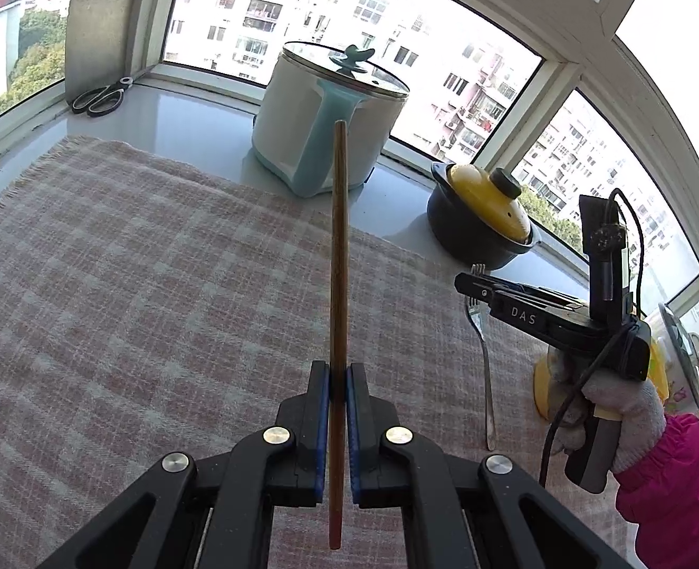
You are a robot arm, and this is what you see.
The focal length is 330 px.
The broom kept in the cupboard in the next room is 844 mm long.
In this image, is the spot at (384, 441) over 32 millimeters away from the camera? (Y/N)
Y

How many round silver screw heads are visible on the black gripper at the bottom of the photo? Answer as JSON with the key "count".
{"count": 4}

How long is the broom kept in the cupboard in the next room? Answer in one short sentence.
The broom is 844 mm long.

Along the viewing direction, how far away is the pink checked cloth located at (123, 299)?
about 209 millimeters

I want to know how far the spot at (214, 283) is from the camera.
about 254 millimeters

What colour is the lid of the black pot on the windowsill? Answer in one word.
Yellow

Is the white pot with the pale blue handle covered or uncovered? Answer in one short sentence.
The white pot is covered with its lid.

